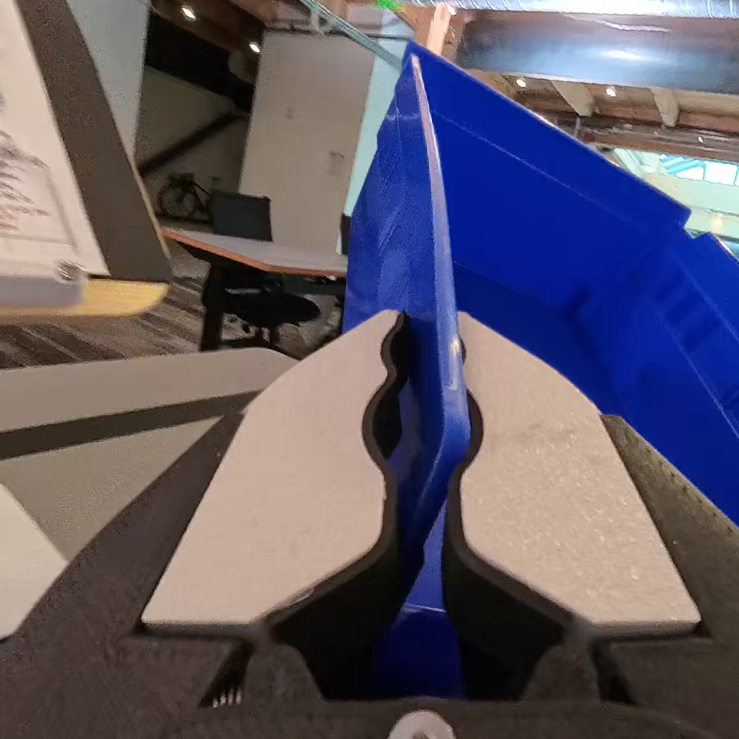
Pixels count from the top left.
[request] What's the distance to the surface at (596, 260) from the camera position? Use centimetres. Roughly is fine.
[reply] It's roughly 36 centimeters from the lens.
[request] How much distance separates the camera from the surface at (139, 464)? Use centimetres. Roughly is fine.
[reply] Roughly 48 centimeters.
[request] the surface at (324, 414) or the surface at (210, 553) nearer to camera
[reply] Pretty sure it's the surface at (210, 553).
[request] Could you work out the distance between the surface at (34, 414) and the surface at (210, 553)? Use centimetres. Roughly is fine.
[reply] About 53 centimeters, straight-line.
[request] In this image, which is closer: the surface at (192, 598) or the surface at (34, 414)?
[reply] I'd say the surface at (192, 598).
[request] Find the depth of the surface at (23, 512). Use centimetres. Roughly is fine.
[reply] Depth: 38 centimeters.
